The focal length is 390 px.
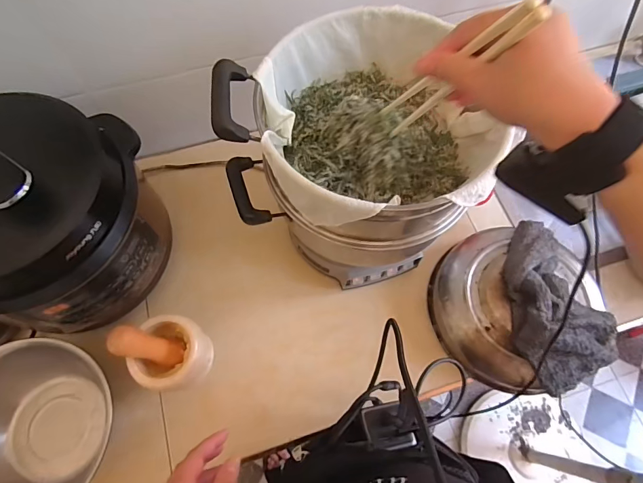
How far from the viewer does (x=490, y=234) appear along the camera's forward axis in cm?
66.3

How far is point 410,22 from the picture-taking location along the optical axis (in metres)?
0.496

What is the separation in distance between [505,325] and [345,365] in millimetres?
258

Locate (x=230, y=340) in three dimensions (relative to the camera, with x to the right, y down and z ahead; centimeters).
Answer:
(-14.9, 16.3, 63.8)

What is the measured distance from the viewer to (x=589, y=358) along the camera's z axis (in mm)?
544

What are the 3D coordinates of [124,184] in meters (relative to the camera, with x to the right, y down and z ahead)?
(-0.254, -0.074, 0.498)

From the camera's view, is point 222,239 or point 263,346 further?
point 222,239

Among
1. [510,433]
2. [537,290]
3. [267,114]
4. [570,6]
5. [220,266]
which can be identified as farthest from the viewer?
[510,433]

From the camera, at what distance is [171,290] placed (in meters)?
0.661

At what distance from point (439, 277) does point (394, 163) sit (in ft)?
0.867

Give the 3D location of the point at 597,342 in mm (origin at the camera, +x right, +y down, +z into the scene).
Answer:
(397, 145, 557)

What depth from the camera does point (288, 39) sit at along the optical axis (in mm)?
473

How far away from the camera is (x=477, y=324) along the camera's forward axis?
0.581m

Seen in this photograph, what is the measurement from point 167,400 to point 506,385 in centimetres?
51.8

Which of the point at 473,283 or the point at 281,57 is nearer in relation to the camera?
the point at 281,57

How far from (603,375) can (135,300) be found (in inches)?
57.81

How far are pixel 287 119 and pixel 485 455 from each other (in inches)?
46.15

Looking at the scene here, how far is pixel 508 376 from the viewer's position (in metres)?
0.575

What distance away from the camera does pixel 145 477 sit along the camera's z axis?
1.823ft

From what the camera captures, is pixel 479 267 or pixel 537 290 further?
pixel 479 267

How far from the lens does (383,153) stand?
0.455 meters

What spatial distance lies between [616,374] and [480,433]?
51.7cm

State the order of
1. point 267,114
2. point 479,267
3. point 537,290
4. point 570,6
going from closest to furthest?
point 267,114
point 537,290
point 479,267
point 570,6
